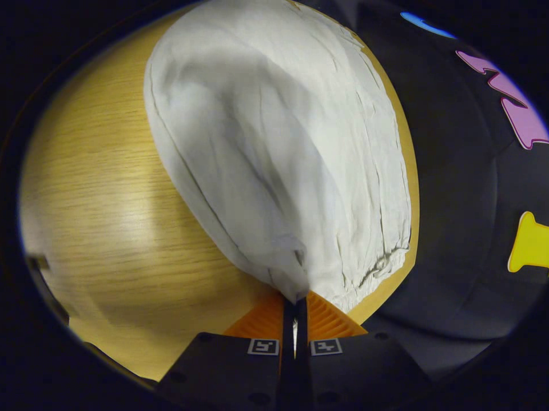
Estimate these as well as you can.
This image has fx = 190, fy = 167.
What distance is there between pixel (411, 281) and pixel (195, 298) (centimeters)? 55.2cm
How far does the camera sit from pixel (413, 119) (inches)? 14.3in
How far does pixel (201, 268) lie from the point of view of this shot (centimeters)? 10.9cm
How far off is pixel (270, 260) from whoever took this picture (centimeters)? 12.2cm
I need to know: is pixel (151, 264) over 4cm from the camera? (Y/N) Y
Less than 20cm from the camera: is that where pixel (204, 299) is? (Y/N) Y
